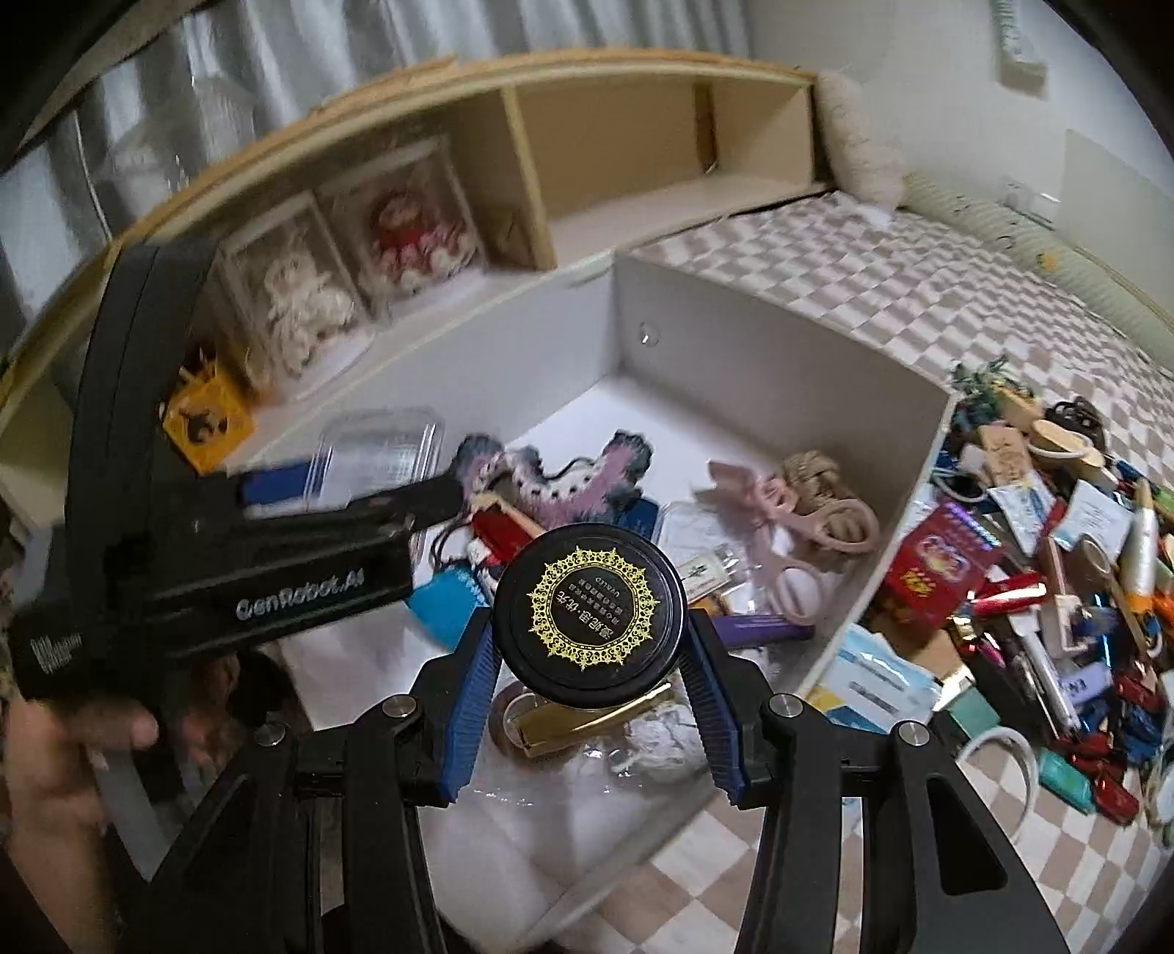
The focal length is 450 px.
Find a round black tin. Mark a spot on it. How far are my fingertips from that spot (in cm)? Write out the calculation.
Where the fingertips would meet: pixel (594, 630), depth ≈ 12.9 cm
Round black tin: pixel (590, 612), depth ≈ 10.7 cm
Ahead = object depth − fingertip depth = 10.7 − 12.9 = -2.2 cm
Right of the fingertips ≈ -0.1 cm
Down from the fingertips ≈ -1.1 cm
Distance = √(ahead² + right² + down²) = √((-2.2)² + (-0.1)² + (-1.1)²) = 2.5 cm
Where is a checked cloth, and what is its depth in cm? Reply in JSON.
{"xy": [917, 277], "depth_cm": 49.0}
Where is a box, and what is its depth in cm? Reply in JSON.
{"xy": [777, 346], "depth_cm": 26.0}
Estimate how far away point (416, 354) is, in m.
0.251
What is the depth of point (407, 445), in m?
0.185
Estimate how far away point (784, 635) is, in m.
0.210
